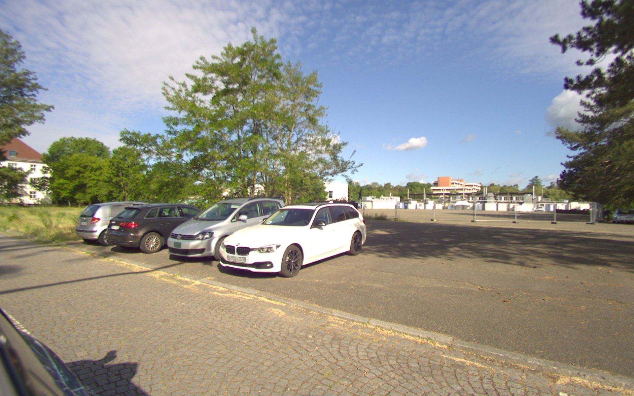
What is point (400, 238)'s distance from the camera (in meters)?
12.3

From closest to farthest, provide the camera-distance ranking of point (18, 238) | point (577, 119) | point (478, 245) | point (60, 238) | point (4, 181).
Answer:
point (478, 245) < point (60, 238) < point (18, 238) < point (577, 119) < point (4, 181)

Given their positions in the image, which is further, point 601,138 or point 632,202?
point 632,202

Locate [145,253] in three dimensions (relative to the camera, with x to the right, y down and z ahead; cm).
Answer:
(-492, 163, 972)

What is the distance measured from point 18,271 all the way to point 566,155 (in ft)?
164

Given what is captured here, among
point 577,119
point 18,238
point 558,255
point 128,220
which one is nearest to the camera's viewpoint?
point 558,255

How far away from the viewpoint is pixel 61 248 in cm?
1118

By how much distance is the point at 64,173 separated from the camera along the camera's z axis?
68.4 metres

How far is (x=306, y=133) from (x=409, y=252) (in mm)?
13003

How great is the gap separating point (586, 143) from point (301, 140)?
118 ft

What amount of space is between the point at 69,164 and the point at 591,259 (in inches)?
3285

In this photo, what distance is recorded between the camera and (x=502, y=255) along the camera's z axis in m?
8.53

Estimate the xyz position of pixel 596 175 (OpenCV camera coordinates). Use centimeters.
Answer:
(2997, -218, 3473)

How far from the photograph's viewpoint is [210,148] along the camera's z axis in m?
16.0

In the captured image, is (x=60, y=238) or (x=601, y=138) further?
(x=601, y=138)

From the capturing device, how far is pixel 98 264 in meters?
8.02

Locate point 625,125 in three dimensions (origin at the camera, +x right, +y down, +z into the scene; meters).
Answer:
(32.31, -7.11, 33.96)

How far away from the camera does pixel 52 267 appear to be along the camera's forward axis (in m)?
7.53

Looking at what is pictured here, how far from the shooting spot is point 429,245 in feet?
35.1

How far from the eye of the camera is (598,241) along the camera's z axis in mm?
11024

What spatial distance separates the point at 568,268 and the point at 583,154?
4150 cm

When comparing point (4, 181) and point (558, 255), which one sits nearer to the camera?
point (558, 255)

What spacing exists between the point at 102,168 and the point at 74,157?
668cm
